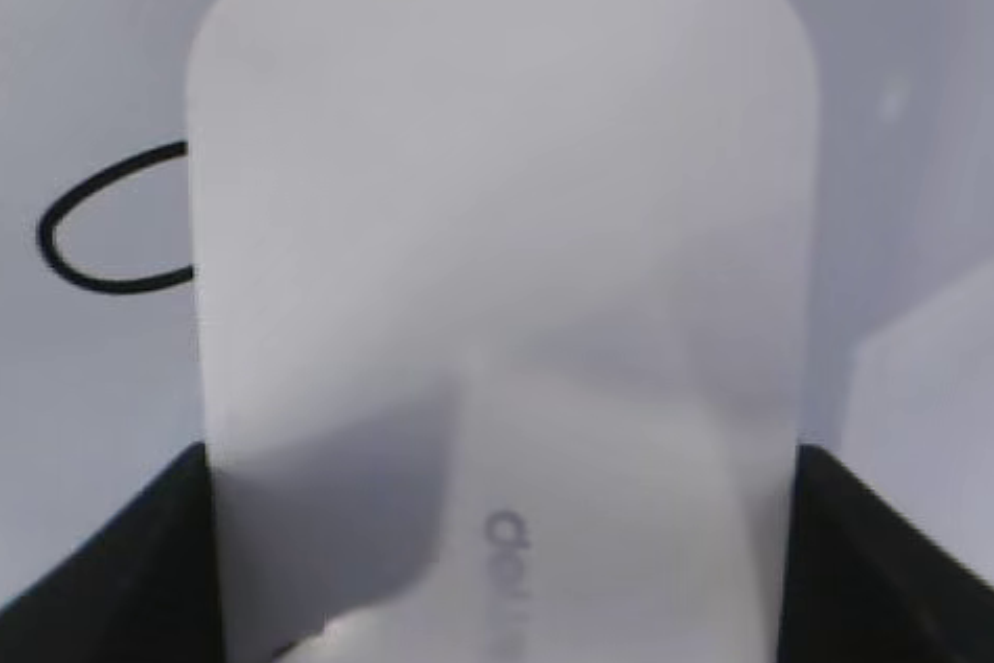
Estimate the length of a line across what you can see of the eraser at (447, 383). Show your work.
Physical size ≈ 5.9 cm
Opposite edges: (204, 383), (800, 383)
Size in pixels = 800 − 204 = 596 px
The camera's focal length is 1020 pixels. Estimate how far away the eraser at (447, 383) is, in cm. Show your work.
Depth = focal length × physical size ÷ size in pixels = 1020 × 5.9 ÷ 596 = 10.1 cm
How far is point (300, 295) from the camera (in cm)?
10.0
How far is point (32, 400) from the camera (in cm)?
15.6
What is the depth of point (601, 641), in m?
0.11
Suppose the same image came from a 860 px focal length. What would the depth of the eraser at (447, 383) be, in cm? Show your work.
Depth = focal length × physical size ÷ size in pixels = 860 × 5.9 ÷ 596 = 8.5 cm
